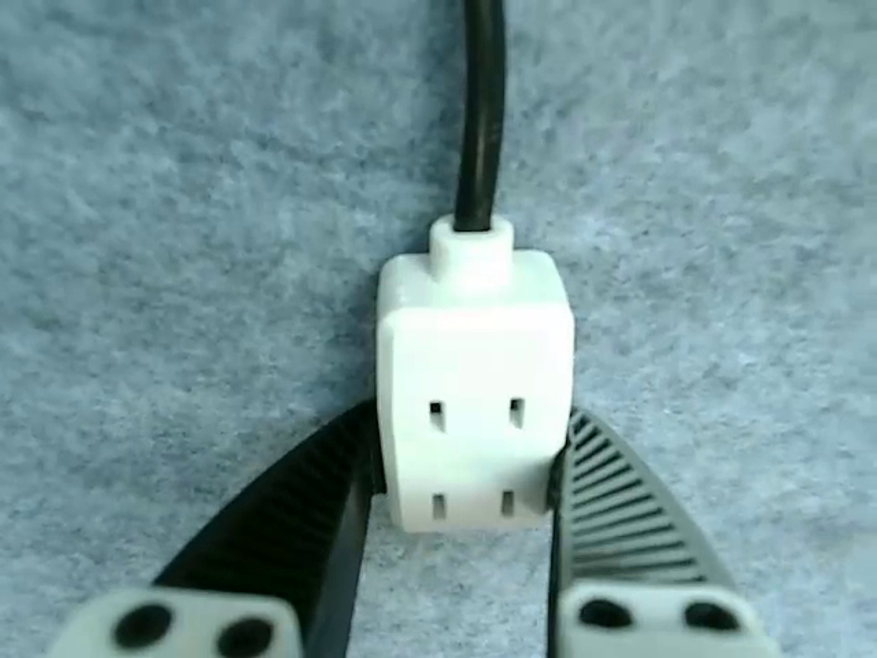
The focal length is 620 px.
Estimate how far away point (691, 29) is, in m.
0.09
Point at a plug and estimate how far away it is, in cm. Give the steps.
Pixel: (476, 325)
Opposite edges: (377, 374), (572, 374)
Apparent span = 572 - 377 = 195 px
Real span ≈ 3.2 cm
Depth = focal length · real span / apparent span = 620 · 3.2 / 195 = 10.2 cm
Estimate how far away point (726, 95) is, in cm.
9.9
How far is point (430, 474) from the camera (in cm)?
11.3
